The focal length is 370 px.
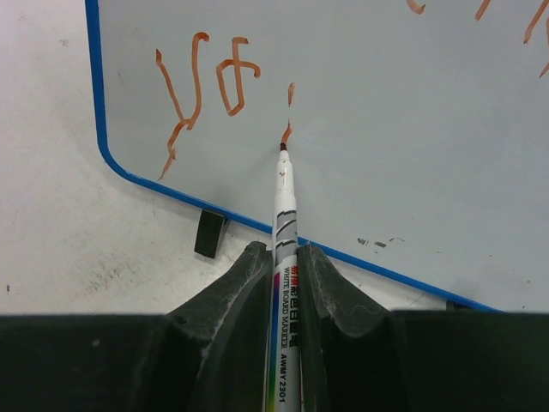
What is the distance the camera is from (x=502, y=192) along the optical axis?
0.166 metres

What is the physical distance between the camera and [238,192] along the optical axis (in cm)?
21.0

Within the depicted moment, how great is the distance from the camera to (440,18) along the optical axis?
0.133 metres

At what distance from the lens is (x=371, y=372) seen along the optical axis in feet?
0.126

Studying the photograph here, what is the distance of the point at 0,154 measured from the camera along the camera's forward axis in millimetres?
242

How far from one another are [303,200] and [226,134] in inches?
2.08

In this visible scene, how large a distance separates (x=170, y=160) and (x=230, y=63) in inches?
2.68

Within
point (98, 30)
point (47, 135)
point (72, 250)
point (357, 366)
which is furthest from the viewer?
point (47, 135)

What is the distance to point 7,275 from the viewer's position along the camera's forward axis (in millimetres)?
210

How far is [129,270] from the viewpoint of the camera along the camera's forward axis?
21.9 cm

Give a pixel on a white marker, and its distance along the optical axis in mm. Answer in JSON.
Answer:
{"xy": [283, 224], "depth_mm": 145}

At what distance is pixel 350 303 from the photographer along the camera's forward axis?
0.082 m

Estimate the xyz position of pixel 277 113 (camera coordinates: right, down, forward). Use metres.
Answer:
(0.002, -0.043, 0.174)

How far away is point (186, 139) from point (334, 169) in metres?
0.078

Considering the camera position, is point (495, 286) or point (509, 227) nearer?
point (509, 227)

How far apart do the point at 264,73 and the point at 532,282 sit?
0.175 metres

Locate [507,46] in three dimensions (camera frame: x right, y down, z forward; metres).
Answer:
(0.086, -0.059, 0.132)

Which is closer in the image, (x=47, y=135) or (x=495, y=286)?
(x=495, y=286)
